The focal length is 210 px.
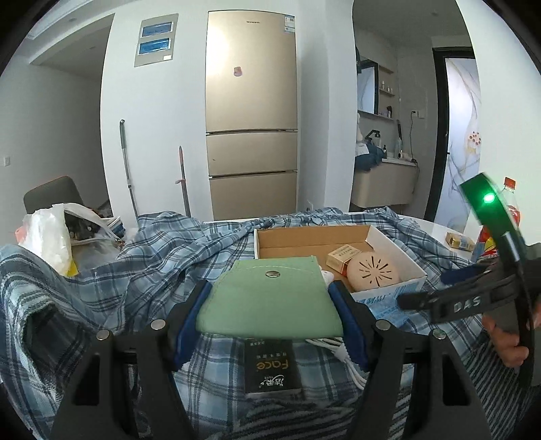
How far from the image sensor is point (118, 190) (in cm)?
137.7

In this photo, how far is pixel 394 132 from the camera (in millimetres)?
1819

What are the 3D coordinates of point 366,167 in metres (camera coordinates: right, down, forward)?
(0.721, -0.455, 1.396)

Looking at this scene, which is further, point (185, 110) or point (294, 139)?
point (185, 110)

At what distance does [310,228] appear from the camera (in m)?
0.39

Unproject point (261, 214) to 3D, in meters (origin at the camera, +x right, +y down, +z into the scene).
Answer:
(-0.053, -0.088, 1.278)

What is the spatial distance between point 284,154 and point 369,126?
1.22 meters

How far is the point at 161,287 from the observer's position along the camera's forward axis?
253 millimetres

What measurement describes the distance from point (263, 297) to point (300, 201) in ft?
5.92

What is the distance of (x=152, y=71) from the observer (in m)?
1.06

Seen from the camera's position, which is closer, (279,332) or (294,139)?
(279,332)

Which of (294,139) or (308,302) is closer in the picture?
(308,302)

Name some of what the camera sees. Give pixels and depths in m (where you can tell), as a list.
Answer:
- flat green snap pouch [268, 294]: 0.114 m
- white coiled cable [337, 352]
- white plastic bag [46, 237]
- plaid cloth [101, 287]: 0.202 m
- open cardboard box [411, 262]: 0.273 m

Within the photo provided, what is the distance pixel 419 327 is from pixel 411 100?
238.8 centimetres

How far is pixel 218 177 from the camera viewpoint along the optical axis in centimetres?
111.8

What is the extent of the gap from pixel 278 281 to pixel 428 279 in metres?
0.33

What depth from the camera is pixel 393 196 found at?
1609 millimetres

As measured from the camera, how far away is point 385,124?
1760 millimetres
